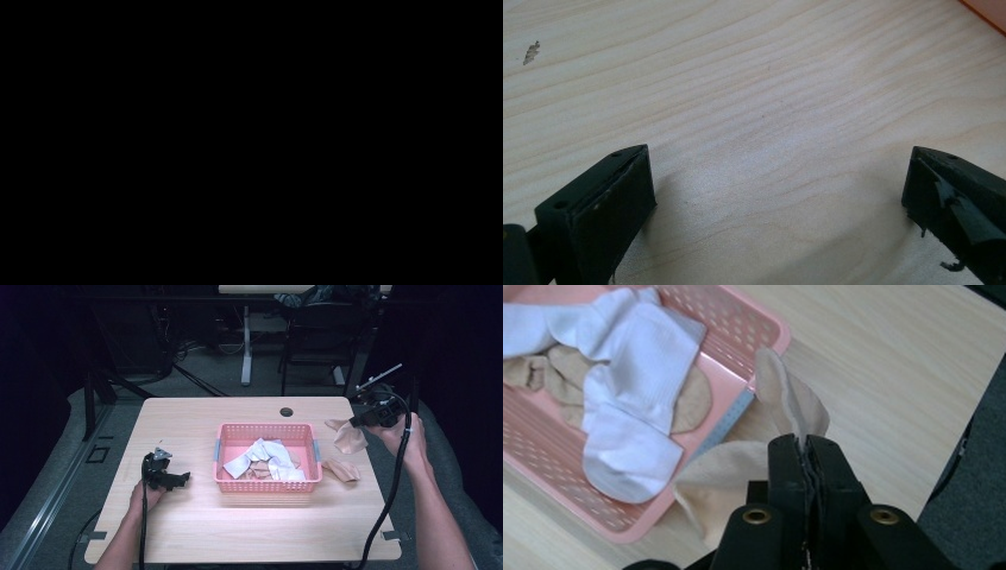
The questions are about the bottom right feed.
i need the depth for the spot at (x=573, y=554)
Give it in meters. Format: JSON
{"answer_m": 0.306}
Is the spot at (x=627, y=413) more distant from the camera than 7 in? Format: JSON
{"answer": true}
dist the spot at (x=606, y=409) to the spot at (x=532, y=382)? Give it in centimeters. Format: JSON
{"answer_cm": 9.1}
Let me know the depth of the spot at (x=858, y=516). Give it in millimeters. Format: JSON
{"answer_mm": 70}
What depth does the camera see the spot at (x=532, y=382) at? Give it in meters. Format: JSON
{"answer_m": 0.341}
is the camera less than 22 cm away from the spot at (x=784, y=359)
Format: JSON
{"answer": false}
